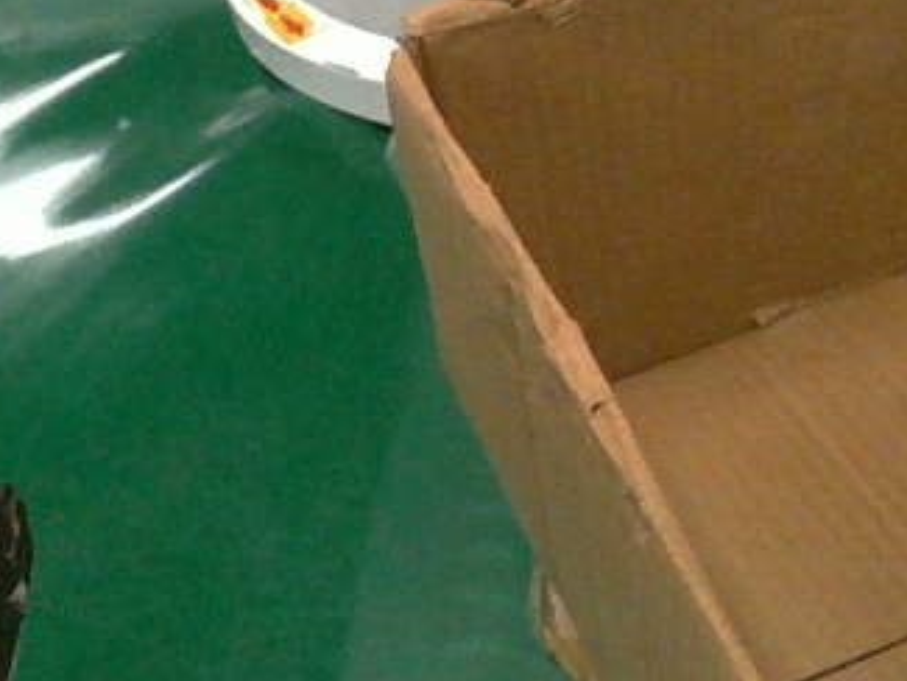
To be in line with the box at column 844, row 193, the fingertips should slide 17.0 cm right.
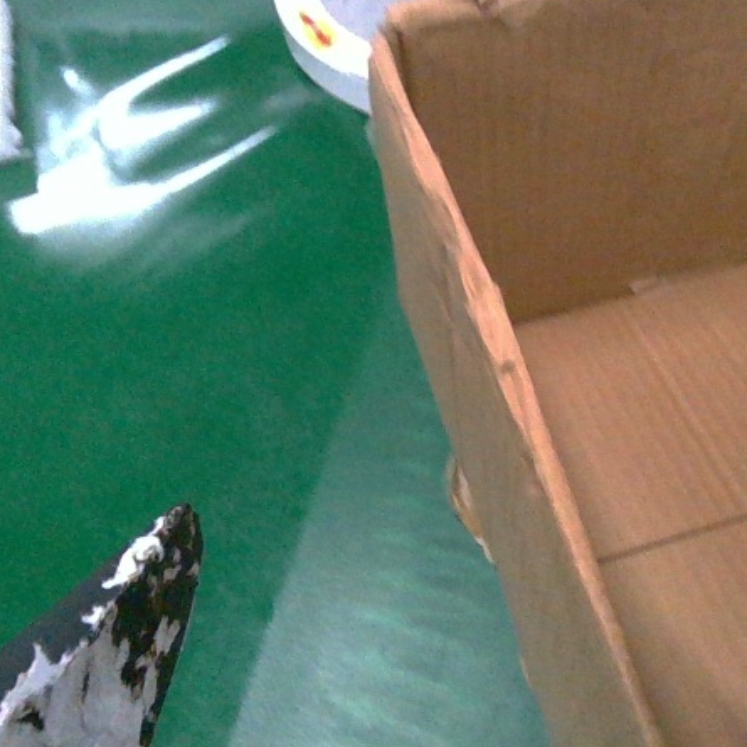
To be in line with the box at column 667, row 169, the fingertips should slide 11.1 cm right.
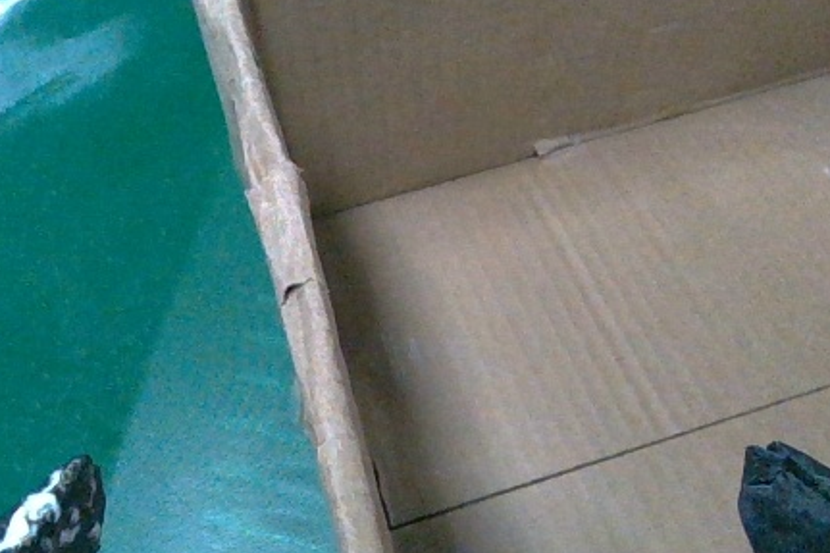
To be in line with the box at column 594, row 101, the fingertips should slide 9.6 cm right.
